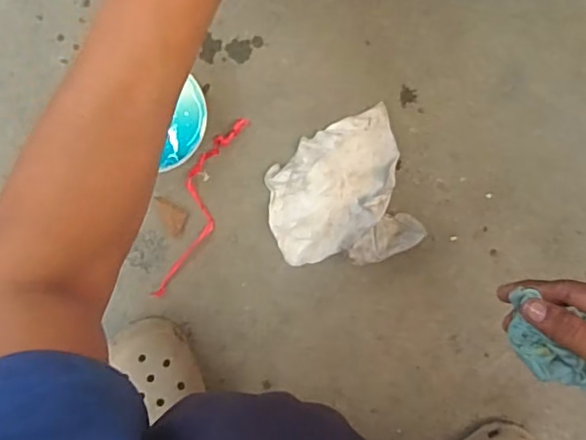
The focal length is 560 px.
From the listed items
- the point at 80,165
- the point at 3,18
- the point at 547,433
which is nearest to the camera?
the point at 80,165

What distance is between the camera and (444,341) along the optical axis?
645 millimetres

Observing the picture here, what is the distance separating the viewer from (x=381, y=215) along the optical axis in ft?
1.947

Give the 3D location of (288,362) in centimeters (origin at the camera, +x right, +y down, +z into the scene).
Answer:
(-0.4, 16.4, 64.8)

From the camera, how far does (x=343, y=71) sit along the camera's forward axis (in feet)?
2.021

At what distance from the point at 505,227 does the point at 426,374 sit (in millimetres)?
195

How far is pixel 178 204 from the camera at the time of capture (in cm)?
62.4

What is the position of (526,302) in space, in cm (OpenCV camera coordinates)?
(16.3, 5.8, 38.1)

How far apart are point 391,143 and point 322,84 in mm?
101

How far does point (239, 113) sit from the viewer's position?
2.024 feet

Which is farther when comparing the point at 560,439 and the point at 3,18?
the point at 560,439

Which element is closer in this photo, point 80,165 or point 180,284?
point 80,165

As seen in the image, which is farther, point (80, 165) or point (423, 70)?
point (423, 70)

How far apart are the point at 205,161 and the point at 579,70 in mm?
441

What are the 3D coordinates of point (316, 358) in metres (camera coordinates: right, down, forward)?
(0.028, 0.160, 0.648)

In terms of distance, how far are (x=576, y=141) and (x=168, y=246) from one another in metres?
0.481

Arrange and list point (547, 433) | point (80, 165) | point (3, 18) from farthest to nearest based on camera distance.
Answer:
point (547, 433)
point (3, 18)
point (80, 165)

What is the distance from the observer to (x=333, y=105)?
2.036 feet

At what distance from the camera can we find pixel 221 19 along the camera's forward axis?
0.610 metres

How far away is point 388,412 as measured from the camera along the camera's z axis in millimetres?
651

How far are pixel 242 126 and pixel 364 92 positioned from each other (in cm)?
14.1

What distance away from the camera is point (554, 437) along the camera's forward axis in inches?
26.13

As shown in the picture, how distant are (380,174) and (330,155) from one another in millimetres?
68
